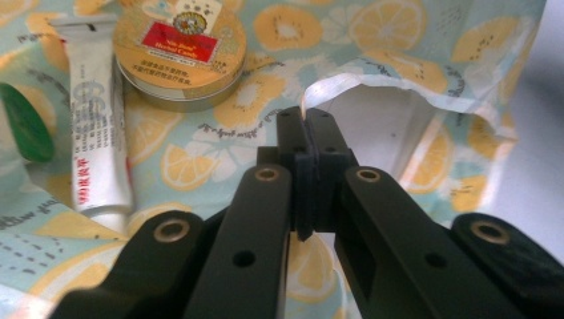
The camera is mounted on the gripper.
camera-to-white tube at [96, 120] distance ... 152 mm.
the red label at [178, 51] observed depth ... 173 mm.
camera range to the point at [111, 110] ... 155 mm.
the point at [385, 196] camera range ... 68 mm.
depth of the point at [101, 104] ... 157 mm.
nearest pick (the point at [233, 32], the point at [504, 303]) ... The point at [504, 303].
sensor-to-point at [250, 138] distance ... 178 mm.
